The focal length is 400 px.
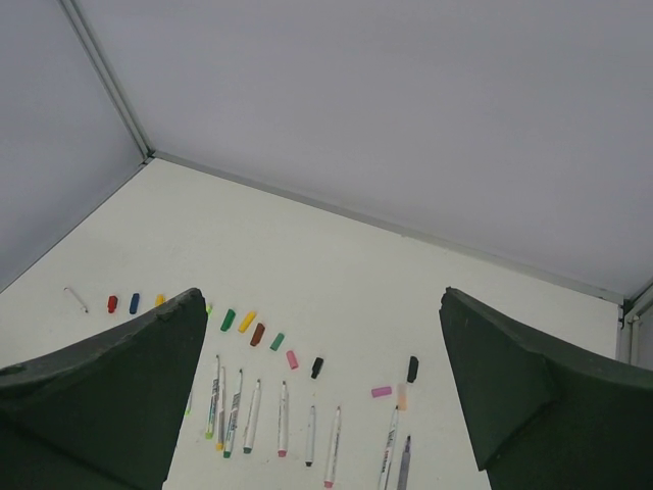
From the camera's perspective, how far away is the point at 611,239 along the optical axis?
2.119 feet

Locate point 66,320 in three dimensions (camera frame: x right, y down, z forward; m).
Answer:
(-0.501, 0.138, 0.754)

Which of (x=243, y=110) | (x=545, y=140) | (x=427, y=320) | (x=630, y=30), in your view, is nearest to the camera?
(x=630, y=30)

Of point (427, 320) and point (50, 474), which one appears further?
point (427, 320)

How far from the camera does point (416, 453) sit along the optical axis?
1.870 feet

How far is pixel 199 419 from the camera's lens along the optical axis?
0.62 metres

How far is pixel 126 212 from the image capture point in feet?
3.06

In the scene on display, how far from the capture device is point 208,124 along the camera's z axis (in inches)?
35.69

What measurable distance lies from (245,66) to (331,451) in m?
0.68

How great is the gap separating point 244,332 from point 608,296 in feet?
2.17

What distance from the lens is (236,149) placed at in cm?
92.7

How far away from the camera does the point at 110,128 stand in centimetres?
99.5

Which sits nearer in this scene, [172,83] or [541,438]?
[541,438]

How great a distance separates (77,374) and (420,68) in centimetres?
62.2

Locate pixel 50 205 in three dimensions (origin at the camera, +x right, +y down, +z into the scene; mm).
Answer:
(-648, -98, 918)

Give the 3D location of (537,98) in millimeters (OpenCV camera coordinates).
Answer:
(289, -207, 544)

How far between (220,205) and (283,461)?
1.871 feet

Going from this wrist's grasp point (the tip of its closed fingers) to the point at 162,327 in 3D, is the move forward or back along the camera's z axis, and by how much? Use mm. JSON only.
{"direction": "back", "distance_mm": 42}

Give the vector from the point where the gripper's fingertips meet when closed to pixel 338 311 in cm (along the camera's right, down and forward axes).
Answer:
(2.0, 9.9, 57.8)

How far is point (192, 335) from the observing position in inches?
5.14

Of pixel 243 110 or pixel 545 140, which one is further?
pixel 243 110

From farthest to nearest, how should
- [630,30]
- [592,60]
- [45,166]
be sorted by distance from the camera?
[45,166]
[592,60]
[630,30]

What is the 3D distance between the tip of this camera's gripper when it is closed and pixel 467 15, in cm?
51.5

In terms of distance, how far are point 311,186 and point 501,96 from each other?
1.465ft

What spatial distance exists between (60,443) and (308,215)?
2.701 feet

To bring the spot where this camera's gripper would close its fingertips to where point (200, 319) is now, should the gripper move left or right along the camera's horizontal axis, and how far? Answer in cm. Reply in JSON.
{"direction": "left", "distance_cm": 4.3}

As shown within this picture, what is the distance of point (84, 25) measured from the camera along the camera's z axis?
84.3cm
